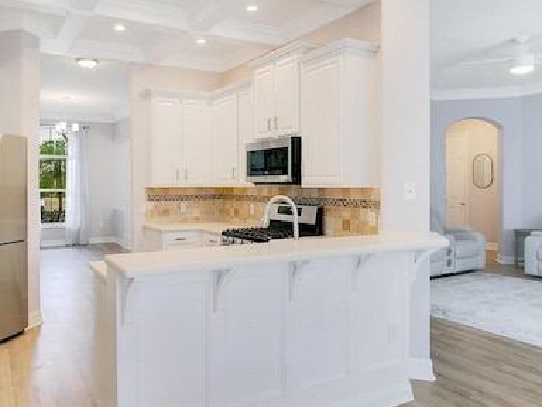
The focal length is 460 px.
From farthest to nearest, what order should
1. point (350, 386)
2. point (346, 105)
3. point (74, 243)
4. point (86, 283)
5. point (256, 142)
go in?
1. point (74, 243)
2. point (86, 283)
3. point (256, 142)
4. point (346, 105)
5. point (350, 386)

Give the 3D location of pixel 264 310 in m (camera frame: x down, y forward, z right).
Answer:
(0.56, 2.44, -0.04)

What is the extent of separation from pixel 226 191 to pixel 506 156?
198 inches

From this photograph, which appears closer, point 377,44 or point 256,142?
point 377,44

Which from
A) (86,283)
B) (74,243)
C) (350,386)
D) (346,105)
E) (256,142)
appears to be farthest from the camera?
(74,243)

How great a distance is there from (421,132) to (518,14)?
2128 mm

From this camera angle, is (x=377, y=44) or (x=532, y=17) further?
(x=532, y=17)

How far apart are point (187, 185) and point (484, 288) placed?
4040 mm

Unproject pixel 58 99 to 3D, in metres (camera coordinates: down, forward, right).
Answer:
(-1.88, 7.95, -3.86)

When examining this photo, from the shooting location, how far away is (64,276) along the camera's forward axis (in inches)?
260

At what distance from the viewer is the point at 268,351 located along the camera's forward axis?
8.03 ft

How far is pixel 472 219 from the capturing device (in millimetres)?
9924

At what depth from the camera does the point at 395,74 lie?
3411 millimetres

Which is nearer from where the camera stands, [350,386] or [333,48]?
[350,386]

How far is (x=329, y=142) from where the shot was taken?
3684 millimetres

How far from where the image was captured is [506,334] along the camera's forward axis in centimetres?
447

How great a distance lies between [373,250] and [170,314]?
1.15 m

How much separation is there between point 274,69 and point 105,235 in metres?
7.35

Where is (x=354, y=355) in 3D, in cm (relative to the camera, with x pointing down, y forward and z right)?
(89, 280, 48)

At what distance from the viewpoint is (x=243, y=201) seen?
5515 mm

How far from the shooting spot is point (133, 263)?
194 centimetres

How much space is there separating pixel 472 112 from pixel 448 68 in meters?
1.81

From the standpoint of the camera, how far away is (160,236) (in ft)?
16.0
